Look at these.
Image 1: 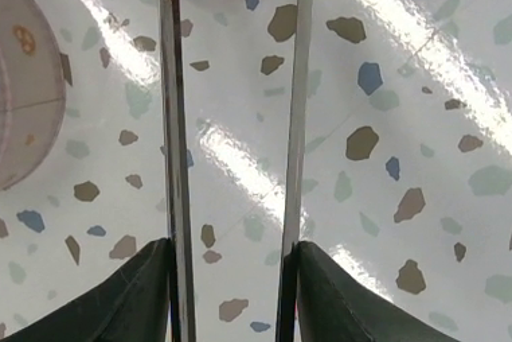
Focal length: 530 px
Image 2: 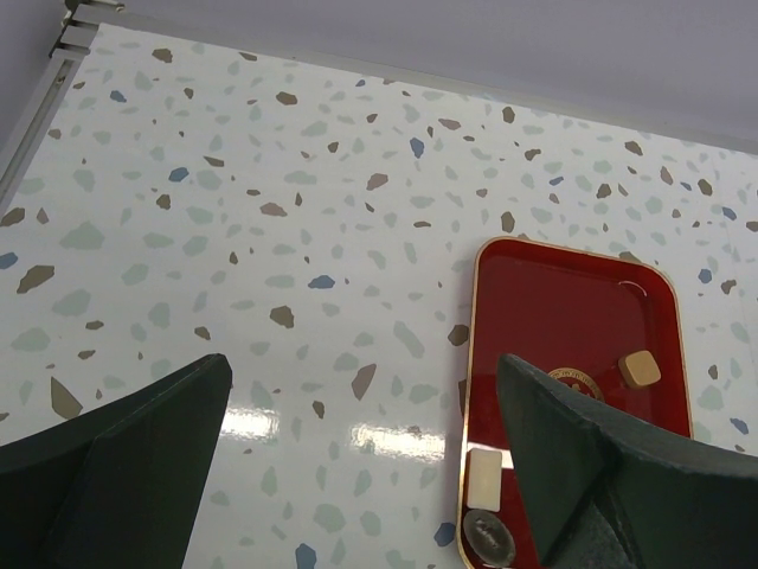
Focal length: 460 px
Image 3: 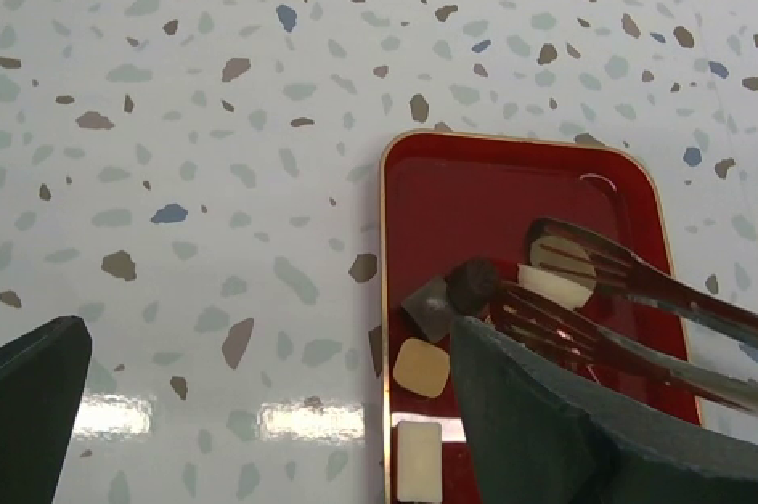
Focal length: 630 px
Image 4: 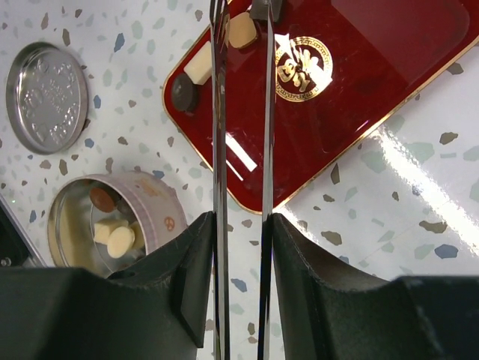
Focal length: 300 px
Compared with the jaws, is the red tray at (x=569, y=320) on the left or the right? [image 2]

right

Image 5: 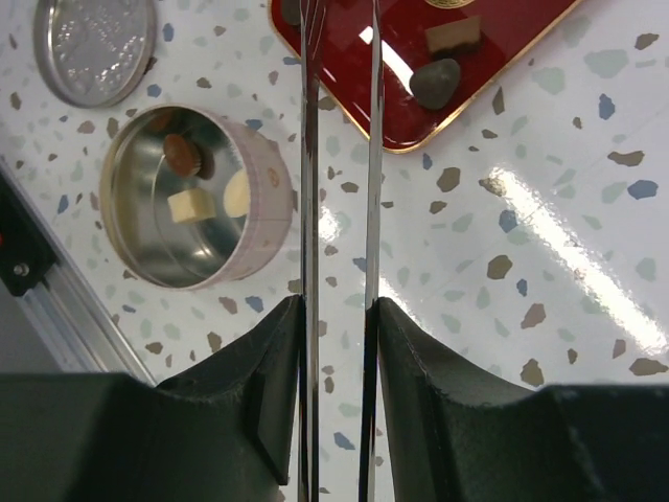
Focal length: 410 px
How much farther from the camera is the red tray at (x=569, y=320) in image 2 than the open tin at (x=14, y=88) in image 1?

12.3 cm

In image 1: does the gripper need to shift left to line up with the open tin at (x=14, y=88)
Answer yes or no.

yes

